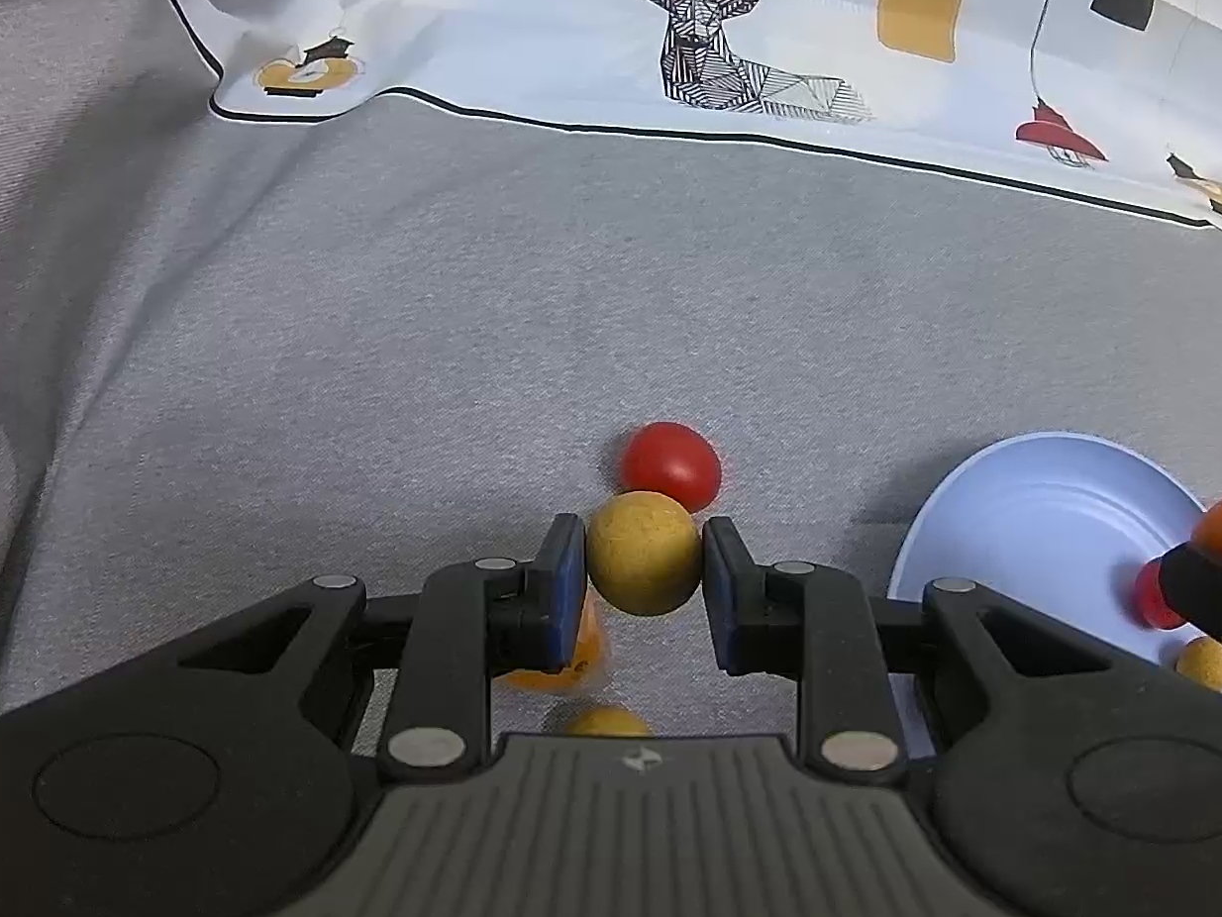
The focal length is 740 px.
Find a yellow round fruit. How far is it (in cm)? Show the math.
Location: (643, 544)
Opposite edges: (644, 491), (644, 615)
Apparent size = 615 - 491 = 124 px
Actual size ≈ 2.5 cm
Distance = focal length · actual size / apparent size = 740 · 2.5 / 124 = 14.9 cm
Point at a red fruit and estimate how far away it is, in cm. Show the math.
Location: (669, 459)
Opposite edges: (626, 447), (720, 479)
Apparent size = √((720 - 626)² + (479 - 447)²) = 99 px
Actual size ≈ 3.4 cm
Distance = focal length · actual size / apparent size = 740 · 3.4 / 99 = 25.4 cm
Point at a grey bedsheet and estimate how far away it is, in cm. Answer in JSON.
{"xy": [185, 360], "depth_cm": 25.0}
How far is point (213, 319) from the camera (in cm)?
26.3
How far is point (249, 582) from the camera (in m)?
0.21
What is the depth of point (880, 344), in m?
0.32
